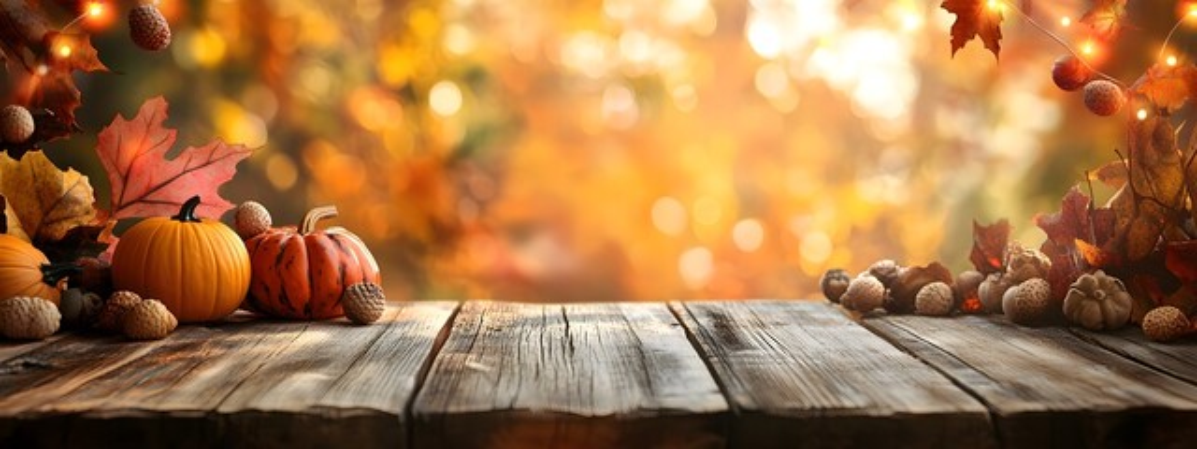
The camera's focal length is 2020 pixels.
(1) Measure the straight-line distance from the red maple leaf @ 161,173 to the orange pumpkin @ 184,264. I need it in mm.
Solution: 101 mm
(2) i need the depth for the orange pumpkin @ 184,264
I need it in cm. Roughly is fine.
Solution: 131 cm
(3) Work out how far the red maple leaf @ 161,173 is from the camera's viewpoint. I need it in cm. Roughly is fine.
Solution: 139 cm
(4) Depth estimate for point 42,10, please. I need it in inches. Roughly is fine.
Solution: 52 in
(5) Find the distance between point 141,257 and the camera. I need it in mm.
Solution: 1309 mm
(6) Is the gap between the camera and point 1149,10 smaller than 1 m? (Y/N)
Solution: N
